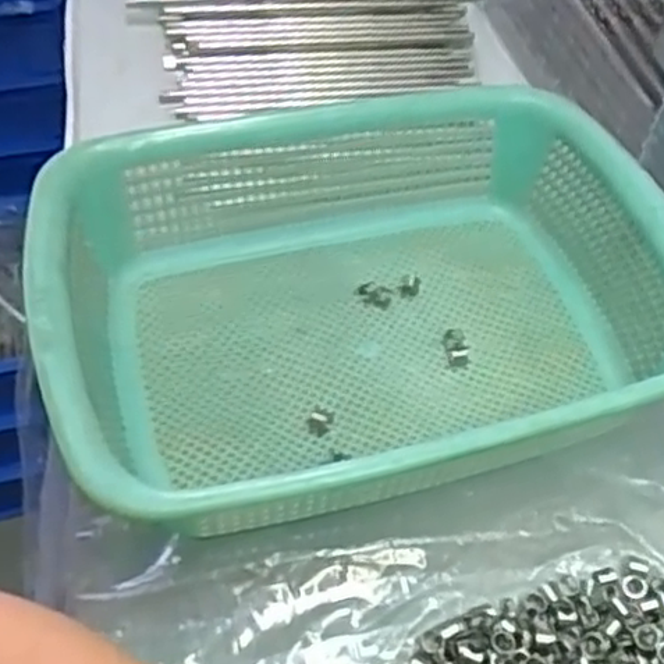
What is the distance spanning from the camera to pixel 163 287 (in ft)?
1.582

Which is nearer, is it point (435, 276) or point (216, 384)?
point (216, 384)

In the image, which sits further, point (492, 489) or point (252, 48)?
point (252, 48)

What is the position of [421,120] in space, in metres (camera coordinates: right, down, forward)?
(0.051, -0.119, 0.485)

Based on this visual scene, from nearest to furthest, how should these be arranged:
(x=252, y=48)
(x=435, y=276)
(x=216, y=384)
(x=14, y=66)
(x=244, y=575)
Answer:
(x=244, y=575), (x=216, y=384), (x=435, y=276), (x=252, y=48), (x=14, y=66)

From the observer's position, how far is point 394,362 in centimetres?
45.8

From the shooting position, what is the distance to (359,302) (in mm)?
478

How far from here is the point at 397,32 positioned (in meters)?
0.667

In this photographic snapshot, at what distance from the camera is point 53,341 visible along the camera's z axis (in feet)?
1.197

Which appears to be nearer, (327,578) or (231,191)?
(327,578)

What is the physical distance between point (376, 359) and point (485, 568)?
0.128 meters

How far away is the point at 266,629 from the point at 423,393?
0.145 meters

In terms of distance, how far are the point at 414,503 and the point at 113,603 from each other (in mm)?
136

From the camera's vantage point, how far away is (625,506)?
40.3cm

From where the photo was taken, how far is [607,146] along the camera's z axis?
1.496 feet

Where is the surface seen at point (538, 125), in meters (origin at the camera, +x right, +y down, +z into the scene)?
(0.115, -0.115, 0.476)

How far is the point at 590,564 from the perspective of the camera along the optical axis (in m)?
0.381

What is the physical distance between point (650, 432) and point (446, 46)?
369 millimetres

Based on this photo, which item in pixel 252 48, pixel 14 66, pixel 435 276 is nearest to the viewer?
pixel 435 276

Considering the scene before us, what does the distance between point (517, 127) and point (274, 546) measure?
26.6 centimetres

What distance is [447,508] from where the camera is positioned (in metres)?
0.399

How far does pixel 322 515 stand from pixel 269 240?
0.177 meters

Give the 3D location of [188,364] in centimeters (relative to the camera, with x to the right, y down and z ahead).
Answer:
(-7.2, 1.7, 45.2)
